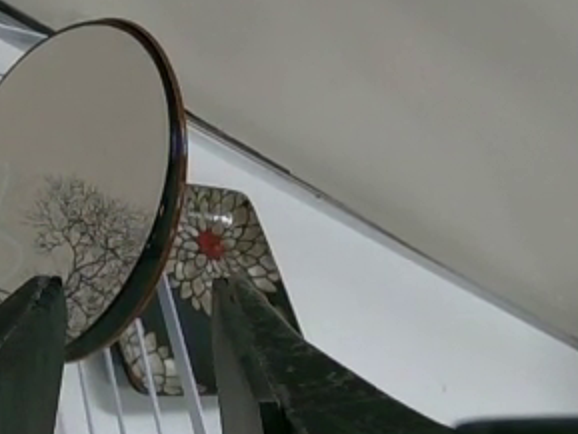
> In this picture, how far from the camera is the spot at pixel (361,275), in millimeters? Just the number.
826
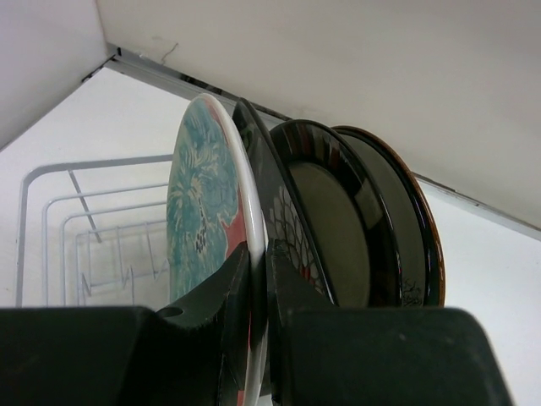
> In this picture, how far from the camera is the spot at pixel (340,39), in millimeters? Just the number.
435
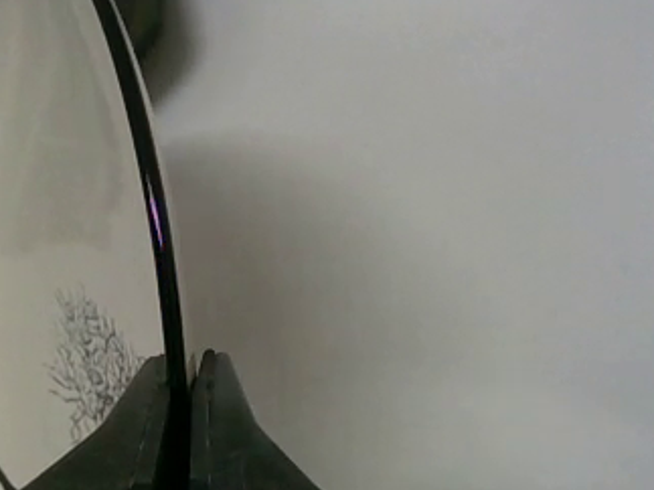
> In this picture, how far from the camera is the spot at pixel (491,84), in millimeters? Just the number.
258
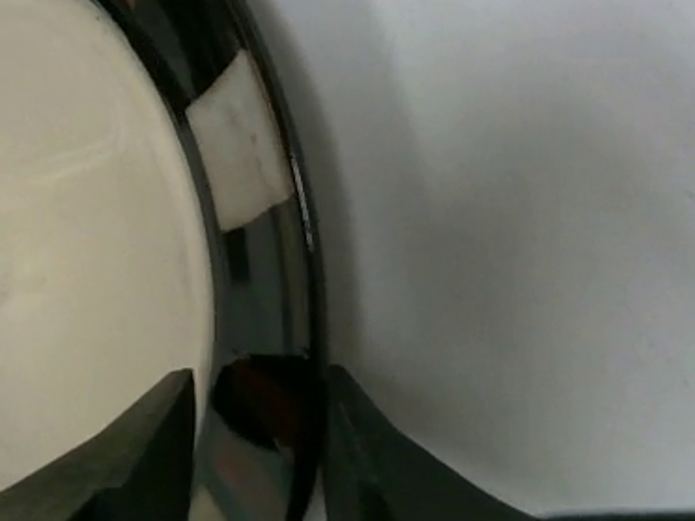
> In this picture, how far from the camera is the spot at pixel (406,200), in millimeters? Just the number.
135
